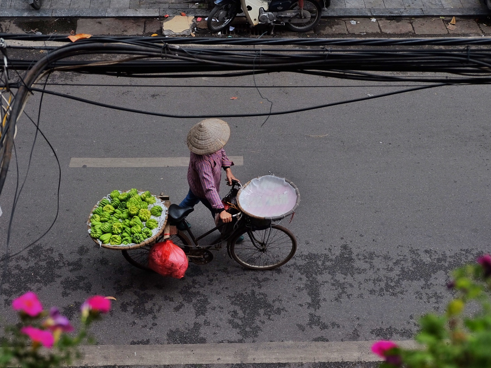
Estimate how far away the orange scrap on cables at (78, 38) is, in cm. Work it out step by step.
Edges: (69, 39), (91, 34)
Physical size ≈ 14.9 cm
Size in the image = √((91 − 69)² + (39 − 34)²) = 23 px
Focal length ≈ 460 px
Distance from the camera = focal length × physical size / size in the image = 460 × 14.9 / 23 = 298.0 cm
